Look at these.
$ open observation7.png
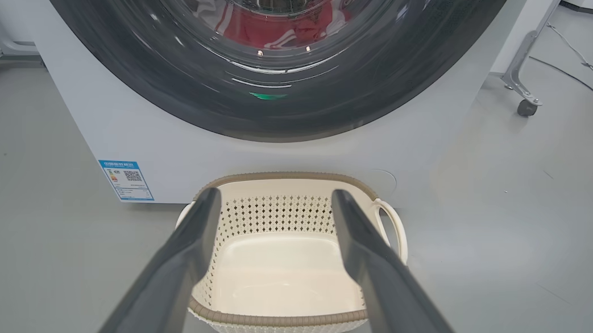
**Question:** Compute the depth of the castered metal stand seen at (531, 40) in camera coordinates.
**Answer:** Roughly 89.3 centimeters

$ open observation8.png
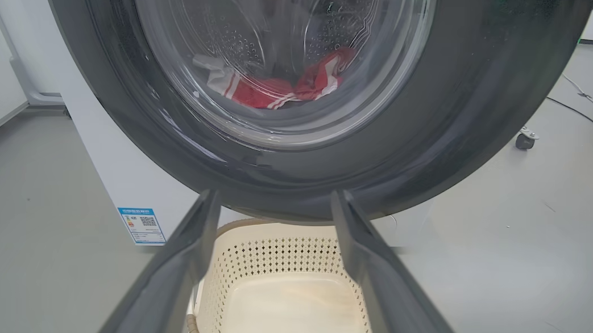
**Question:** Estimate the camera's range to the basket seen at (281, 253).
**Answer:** Roughly 47.3 centimeters

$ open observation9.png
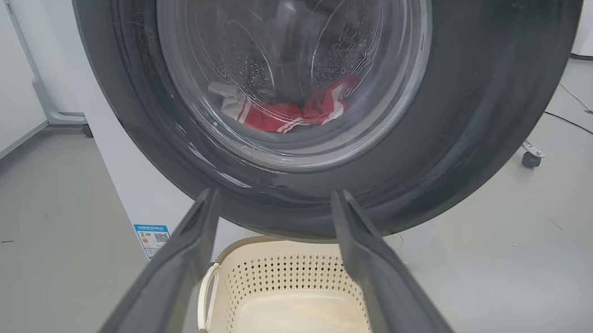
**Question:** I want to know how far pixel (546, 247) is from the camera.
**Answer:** Roughly 72.3 centimeters

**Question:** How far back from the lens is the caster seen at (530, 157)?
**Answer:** Roughly 99.2 centimeters

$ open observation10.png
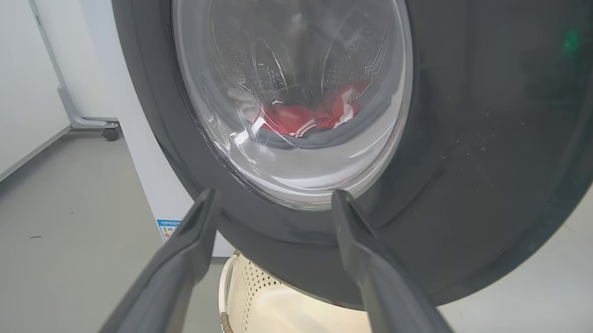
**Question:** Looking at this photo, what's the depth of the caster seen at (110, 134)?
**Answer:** Roughly 97.2 centimeters

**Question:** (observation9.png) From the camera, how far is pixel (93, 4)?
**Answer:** Roughly 27.1 centimeters

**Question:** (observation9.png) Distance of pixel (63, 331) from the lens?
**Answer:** Roughly 42.1 centimeters

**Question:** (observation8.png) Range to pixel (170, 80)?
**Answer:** Roughly 33.3 centimeters

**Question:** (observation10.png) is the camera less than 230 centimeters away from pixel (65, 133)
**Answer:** Yep

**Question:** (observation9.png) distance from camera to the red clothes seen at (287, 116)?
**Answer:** Roughly 42.1 centimeters

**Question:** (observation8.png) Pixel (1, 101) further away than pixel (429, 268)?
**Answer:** Yep

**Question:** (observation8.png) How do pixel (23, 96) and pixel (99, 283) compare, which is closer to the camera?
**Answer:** Pixel (99, 283)

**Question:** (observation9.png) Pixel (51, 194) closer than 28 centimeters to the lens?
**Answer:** Nope

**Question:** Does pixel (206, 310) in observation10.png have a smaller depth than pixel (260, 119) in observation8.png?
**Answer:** Nope

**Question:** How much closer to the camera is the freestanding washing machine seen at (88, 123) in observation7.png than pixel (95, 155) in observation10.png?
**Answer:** 50.6 centimeters

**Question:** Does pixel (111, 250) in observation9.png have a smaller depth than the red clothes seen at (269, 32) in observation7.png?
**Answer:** Nope

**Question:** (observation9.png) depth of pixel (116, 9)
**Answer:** Roughly 28.1 centimeters

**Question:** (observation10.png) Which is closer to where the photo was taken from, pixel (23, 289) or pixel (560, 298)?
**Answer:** Pixel (23, 289)

